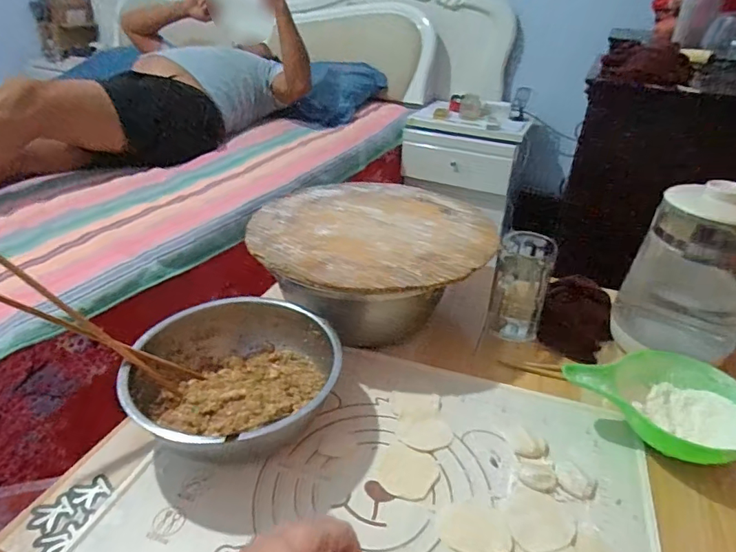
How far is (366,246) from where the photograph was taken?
0.659 m

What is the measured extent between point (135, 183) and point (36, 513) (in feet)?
3.201

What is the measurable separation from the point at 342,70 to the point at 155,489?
168.6cm

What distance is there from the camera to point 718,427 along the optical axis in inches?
21.31

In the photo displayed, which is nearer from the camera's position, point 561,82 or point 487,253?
point 487,253

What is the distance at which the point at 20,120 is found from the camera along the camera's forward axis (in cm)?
110.9

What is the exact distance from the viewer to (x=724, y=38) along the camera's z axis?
39.62 inches

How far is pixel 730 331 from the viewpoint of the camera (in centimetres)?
63.4

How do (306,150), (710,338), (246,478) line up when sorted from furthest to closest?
(306,150) → (710,338) → (246,478)

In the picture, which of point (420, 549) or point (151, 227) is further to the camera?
point (151, 227)

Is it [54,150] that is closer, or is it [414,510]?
[414,510]

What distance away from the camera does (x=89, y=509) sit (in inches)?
18.26

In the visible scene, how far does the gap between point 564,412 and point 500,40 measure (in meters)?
1.848

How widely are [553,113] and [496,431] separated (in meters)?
1.783

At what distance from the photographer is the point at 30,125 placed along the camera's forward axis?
3.718 ft

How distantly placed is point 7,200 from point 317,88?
1072mm

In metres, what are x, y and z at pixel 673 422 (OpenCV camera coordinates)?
(0.355, 0.170, 0.568)

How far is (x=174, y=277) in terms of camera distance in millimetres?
1006

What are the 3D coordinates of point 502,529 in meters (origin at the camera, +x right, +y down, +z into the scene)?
(0.125, 0.235, 0.452)

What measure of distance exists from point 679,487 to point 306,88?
163.7cm

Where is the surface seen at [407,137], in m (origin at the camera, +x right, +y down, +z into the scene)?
(0.157, -0.547, 1.920)

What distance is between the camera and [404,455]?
1.724ft

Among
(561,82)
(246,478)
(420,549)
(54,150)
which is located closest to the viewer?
(420,549)
